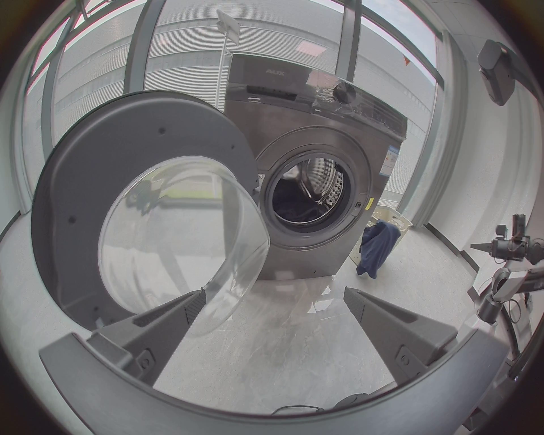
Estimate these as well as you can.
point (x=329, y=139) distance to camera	368 millimetres
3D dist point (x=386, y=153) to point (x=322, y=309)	699 millimetres
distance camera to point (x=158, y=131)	117 millimetres
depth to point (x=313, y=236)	564 millimetres
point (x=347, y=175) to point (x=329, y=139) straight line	140 millimetres
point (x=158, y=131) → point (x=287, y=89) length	302 millimetres
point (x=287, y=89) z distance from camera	273 millimetres
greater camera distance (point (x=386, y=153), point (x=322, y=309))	point (x=322, y=309)
